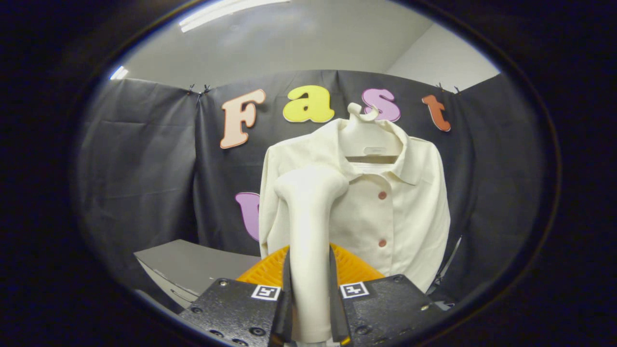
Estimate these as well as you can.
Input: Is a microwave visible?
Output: nope
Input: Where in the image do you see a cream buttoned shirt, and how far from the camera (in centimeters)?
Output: (400, 207), 24.5cm
